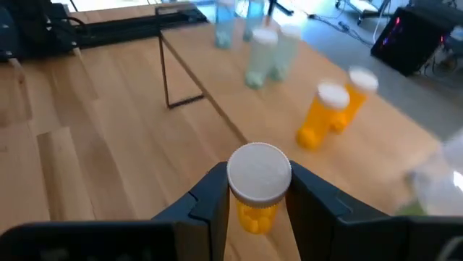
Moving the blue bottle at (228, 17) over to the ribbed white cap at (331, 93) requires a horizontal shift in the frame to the right.
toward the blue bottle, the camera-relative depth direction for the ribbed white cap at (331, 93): farther
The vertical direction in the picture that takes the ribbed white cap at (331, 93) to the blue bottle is up.
